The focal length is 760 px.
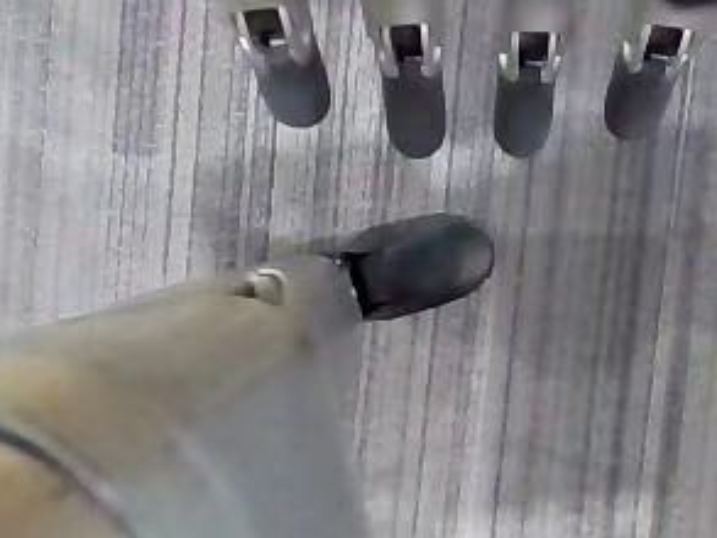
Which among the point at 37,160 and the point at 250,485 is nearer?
the point at 250,485

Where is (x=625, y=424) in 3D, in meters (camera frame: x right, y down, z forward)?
(0.211, 0.124, 0.576)

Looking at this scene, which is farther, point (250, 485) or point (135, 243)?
point (135, 243)

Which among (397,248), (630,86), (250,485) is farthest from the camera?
(397,248)

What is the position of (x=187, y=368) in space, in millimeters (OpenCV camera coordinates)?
(-26, 15, 121)

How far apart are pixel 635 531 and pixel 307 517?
0.534 m

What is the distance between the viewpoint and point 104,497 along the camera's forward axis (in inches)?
4.46

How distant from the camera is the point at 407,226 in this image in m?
0.569

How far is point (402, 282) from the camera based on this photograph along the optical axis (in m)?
0.547

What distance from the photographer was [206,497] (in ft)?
0.319

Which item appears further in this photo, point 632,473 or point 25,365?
point 632,473

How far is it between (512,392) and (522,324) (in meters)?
0.055

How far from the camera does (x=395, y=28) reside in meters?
0.152

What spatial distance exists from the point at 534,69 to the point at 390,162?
16.36 inches

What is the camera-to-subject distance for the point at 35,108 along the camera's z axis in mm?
614

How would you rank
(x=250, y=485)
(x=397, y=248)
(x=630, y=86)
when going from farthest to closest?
1. (x=397, y=248)
2. (x=630, y=86)
3. (x=250, y=485)

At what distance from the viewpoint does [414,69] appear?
0.542ft

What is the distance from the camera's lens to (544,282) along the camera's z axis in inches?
22.86

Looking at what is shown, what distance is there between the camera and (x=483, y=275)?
568 millimetres

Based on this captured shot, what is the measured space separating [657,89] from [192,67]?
0.480 meters

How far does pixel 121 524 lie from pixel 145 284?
0.521 meters

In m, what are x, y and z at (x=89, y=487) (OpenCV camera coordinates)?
(-0.038, 0.031, 0.113)

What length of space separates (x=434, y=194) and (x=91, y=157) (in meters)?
0.257
